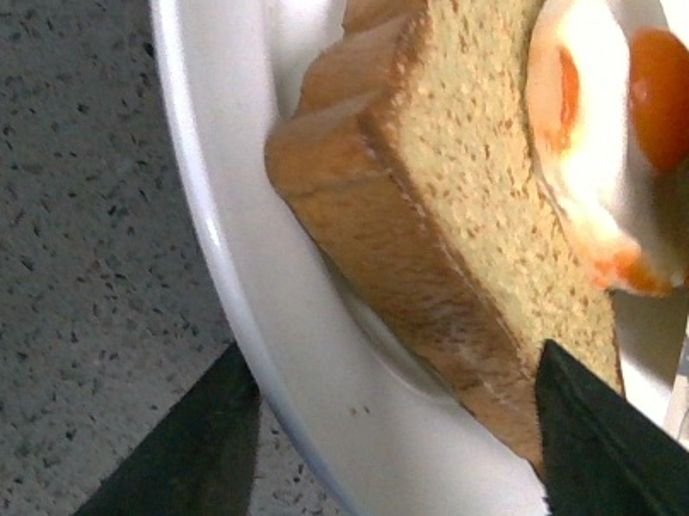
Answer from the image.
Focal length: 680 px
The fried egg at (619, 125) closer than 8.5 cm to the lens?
No

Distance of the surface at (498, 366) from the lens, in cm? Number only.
11.6

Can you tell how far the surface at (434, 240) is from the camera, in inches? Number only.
3.9

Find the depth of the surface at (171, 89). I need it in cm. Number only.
7.2

